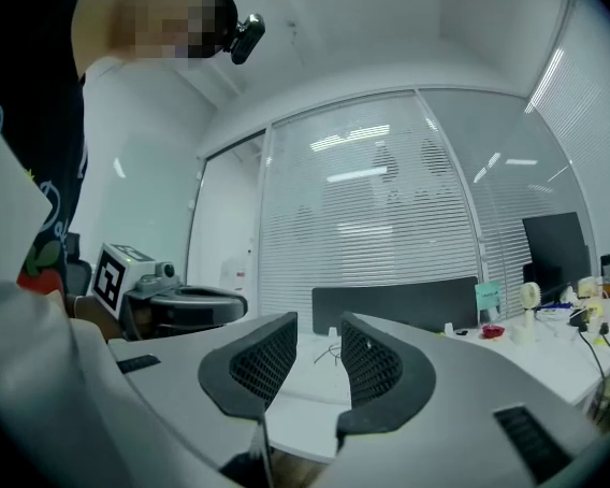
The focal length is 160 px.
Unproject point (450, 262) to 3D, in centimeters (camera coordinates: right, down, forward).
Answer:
(70.3, 10.1, 62.2)

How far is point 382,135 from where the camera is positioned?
2.860 feet

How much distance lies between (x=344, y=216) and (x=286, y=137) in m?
0.869

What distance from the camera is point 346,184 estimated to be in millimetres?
912

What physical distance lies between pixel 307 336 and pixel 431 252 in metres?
0.741

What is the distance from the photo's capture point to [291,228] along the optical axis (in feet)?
3.243

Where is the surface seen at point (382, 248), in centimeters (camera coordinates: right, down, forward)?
(39.4, 2.7, 77.3)

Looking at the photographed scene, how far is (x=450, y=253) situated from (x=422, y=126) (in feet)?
2.767

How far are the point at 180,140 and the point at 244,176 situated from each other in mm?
916

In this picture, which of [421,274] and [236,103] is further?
[236,103]

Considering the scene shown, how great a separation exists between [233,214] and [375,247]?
125.0cm

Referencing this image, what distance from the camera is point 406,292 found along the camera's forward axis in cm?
62.9

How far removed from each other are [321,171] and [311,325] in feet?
3.037

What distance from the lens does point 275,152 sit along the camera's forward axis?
1179 millimetres

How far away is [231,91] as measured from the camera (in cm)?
162.9

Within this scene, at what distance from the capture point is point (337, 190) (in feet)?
3.033

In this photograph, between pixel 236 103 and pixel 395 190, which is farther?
pixel 236 103

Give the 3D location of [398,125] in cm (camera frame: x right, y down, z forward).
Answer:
(63.3, -79.9, 83.8)

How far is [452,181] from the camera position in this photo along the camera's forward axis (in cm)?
66.3

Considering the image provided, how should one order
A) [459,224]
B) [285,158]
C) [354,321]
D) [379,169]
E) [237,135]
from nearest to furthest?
[354,321] → [459,224] → [379,169] → [285,158] → [237,135]

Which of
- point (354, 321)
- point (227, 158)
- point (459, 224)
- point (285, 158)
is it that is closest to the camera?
point (354, 321)

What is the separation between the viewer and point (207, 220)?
1.476 meters

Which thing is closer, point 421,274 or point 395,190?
point 421,274
